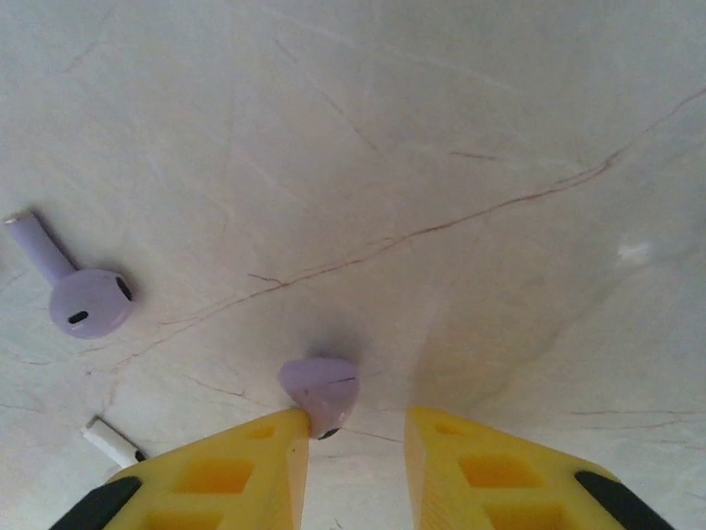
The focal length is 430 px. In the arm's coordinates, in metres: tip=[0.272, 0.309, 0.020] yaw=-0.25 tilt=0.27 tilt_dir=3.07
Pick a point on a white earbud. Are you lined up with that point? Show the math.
White earbud: pixel (114, 442)
Going straight down, the gripper lands at: (364, 400)
Offset right in the image: about -0.081 m
Offset up in the image: about -0.036 m
Image right, in the arm's axes = (cos(yaw), sin(yaw)) = (cos(-0.25), sin(-0.25)) = (0.969, -0.247)
Image up, in the arm's axes = (-sin(yaw), cos(yaw)) = (0.247, 0.969)
Move = offset right * image right + offset up * image up = -0.081 * (0.969, -0.247) + (-0.036) * (0.247, 0.969) = (-0.087, -0.015) m
Goal = tip + move = (0.272, 0.309) + (-0.087, -0.015) = (0.185, 0.294) m
Distance to move = sqrt((-0.087)^2 + (-0.015)^2) = 0.088 m
Lined up (within 0.02 m)? 0.088 >= 0.02, so no
